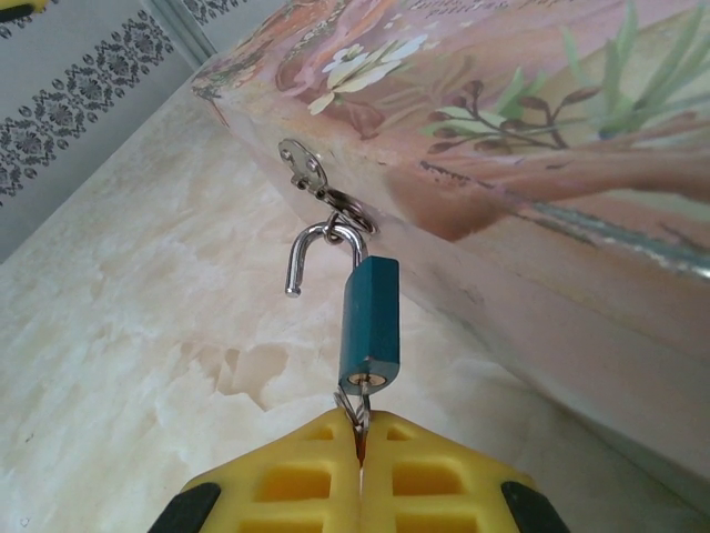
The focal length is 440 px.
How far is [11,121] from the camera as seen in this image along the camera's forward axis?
1.889 feet

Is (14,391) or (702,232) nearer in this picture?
(702,232)

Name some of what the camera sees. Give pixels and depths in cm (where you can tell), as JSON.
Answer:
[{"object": "padlock", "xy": [369, 317], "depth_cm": 8.7}, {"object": "key", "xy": [357, 411]}, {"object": "hasp", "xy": [305, 169], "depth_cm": 11.3}]

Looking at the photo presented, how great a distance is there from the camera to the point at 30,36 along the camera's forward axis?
58.4 cm

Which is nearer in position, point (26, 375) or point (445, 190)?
point (445, 190)

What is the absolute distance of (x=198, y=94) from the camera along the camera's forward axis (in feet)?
0.576

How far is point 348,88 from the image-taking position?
0.104 metres

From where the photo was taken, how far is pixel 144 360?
0.763 feet

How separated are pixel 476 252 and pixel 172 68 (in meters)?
0.805

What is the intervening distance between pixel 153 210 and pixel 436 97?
350 mm

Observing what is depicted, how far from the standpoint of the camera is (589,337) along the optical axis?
66mm

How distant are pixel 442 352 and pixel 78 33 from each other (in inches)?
29.13

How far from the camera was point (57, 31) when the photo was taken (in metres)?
0.604

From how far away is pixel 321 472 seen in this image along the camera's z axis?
0.230ft

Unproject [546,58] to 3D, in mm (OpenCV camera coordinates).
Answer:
(31, -35, 70)

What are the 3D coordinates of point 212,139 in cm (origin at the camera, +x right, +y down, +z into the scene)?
(-13.7, -12.6, 41.7)

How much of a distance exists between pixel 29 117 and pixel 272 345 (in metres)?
0.621

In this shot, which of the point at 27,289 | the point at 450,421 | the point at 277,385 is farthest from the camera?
the point at 27,289
